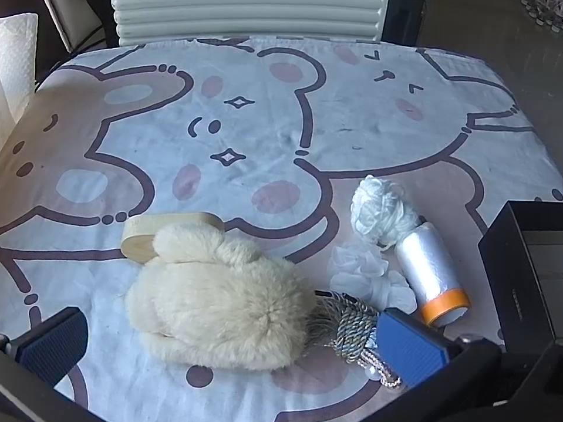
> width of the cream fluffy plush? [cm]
13.0
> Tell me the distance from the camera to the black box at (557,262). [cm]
36.7
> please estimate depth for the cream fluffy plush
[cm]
28.8
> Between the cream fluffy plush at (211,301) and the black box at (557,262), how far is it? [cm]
36.7
